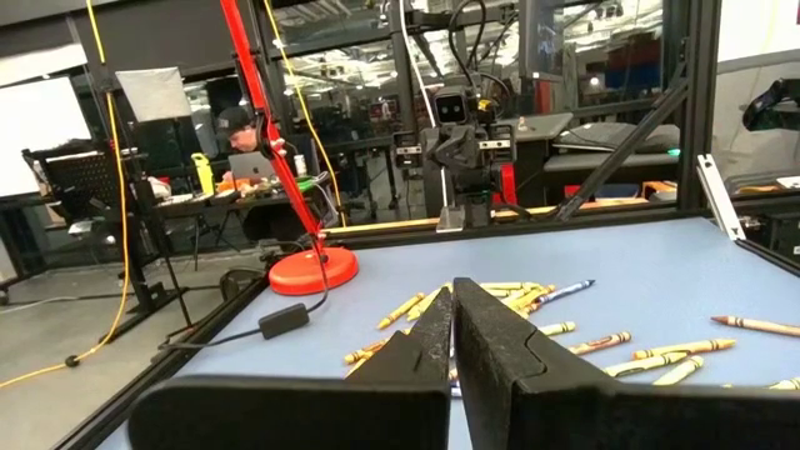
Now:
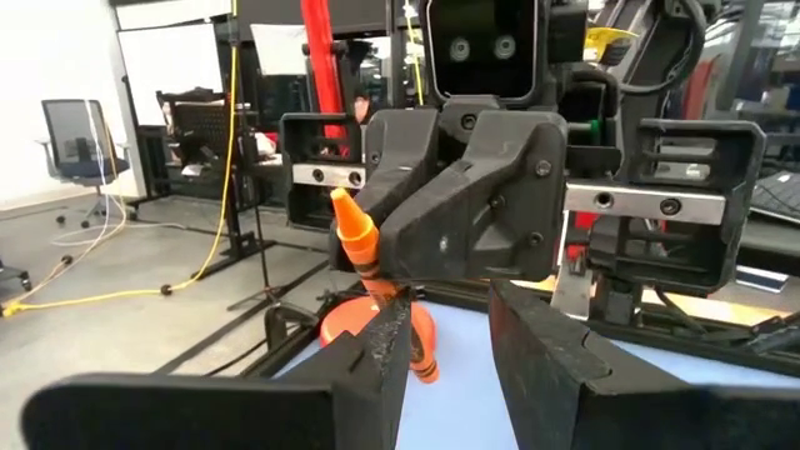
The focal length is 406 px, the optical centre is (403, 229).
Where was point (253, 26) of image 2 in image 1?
[118, 74]
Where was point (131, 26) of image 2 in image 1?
out of view
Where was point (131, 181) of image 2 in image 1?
out of view
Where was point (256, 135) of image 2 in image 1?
[149, 179]
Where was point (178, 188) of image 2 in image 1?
[55, 260]
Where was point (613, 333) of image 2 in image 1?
[479, 233]
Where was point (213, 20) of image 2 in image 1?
[64, 74]
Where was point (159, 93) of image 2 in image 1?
[26, 151]
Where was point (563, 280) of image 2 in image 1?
[445, 214]
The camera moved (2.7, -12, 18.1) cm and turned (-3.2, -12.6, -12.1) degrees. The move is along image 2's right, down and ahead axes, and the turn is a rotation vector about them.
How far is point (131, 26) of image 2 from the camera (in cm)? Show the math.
In image 1: out of view, so can't triangulate
Estimated depth ≈ 381.8 cm
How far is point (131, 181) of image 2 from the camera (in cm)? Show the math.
In image 1: out of view, so can't triangulate
Estimated depth ≈ 431.0 cm
